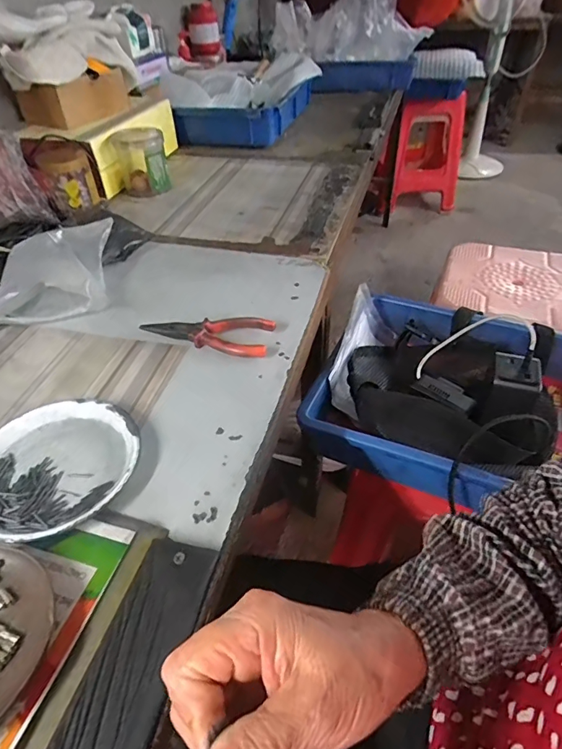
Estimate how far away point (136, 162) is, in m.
0.76
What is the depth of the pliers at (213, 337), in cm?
48.6
